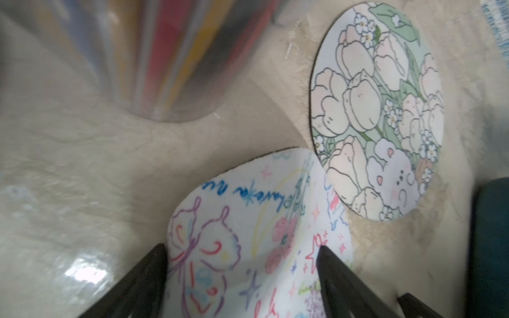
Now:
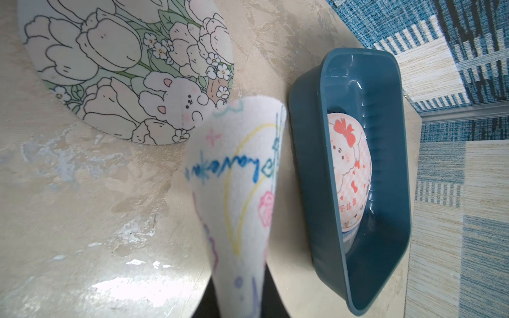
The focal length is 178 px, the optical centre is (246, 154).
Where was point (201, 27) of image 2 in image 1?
[425, 102]
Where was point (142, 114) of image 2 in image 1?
[365, 181]
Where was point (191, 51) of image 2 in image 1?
[413, 124]
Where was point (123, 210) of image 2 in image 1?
hidden
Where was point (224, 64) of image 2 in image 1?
[434, 145]
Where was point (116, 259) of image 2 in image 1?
out of view
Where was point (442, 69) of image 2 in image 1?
out of view
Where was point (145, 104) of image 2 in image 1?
[369, 170]
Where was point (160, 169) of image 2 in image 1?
[359, 246]
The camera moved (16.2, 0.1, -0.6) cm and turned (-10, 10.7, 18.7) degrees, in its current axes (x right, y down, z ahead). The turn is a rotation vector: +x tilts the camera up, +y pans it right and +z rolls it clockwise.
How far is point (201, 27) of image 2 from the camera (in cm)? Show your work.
Match in image 1: (425, 102)
Lens distortion: small, but non-square pixels can throw off triangulation
Estimated depth ≈ 19.3 cm
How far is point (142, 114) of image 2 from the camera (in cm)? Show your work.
Match in image 1: (365, 181)
Lens distortion: small
Corrected for the turn = (365, 181) rotated by (10, -10.7, -18.7) degrees = (320, 118)
Shift in x = 320 − 142 = 178 px
Pixels from centre = 320 − 246 = 74 px
Depth = (focal length × move right − pixels from centre × move ahead) ÷ shift = (178 × 16.2 − 74 × (-0.6)) ÷ 178 = (2883.6 − (-44.4)) ÷ 178 = 2928 ÷ 178 = 16.4 cm
